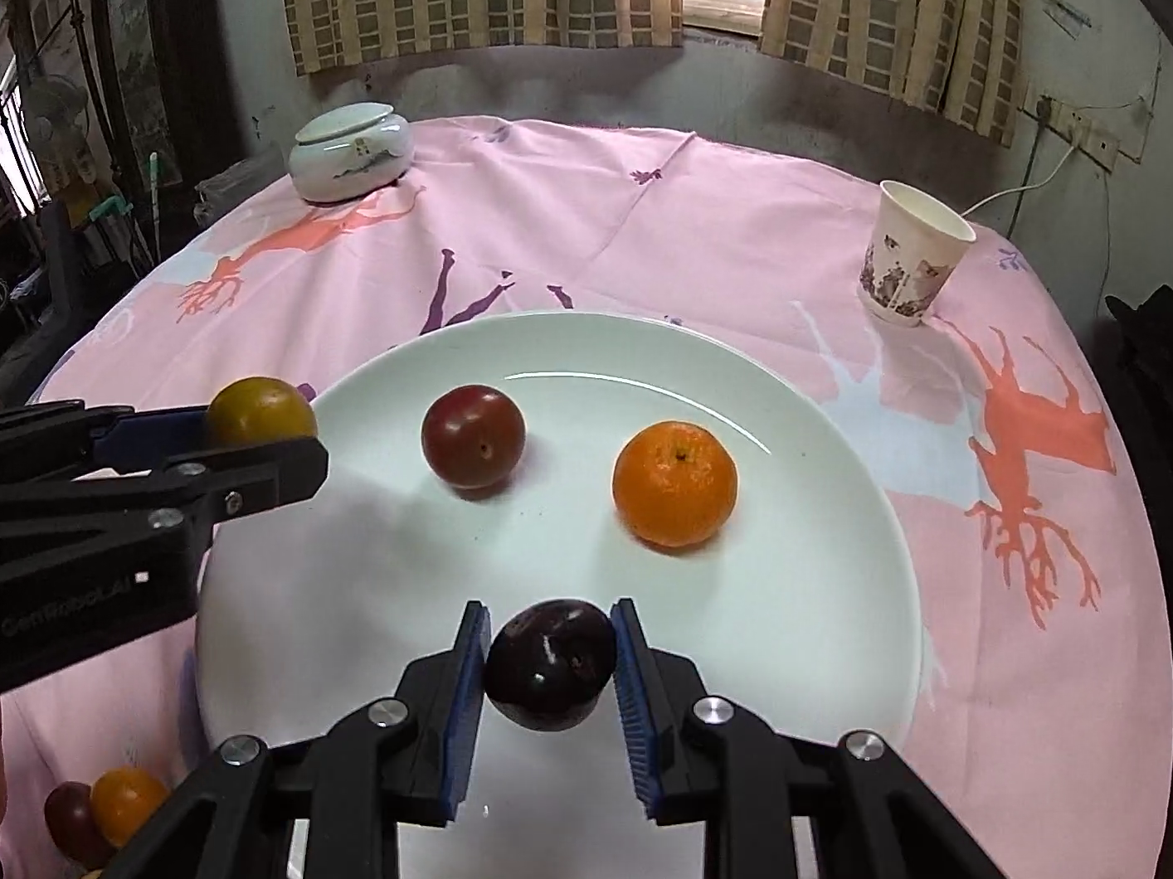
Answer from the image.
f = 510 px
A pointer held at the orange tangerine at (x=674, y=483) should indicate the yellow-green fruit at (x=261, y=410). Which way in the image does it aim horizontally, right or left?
left
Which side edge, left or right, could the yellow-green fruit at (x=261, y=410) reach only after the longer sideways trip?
right
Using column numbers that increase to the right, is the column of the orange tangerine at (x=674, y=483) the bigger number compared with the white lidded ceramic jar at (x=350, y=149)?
yes
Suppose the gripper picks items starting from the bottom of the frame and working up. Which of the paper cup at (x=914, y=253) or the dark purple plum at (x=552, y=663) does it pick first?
the dark purple plum
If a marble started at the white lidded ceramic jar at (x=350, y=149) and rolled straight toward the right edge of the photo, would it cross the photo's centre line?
yes
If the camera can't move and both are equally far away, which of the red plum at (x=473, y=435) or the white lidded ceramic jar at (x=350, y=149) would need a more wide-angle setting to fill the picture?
the white lidded ceramic jar
